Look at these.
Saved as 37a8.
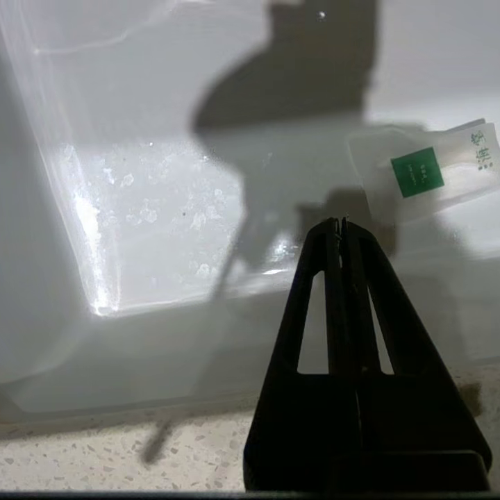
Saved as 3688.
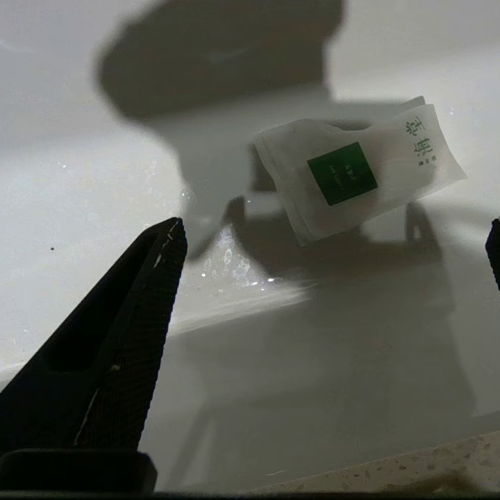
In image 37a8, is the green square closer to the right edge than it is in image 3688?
yes
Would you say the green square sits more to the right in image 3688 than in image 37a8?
no
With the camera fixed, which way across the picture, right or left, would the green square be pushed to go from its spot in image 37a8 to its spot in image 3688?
left
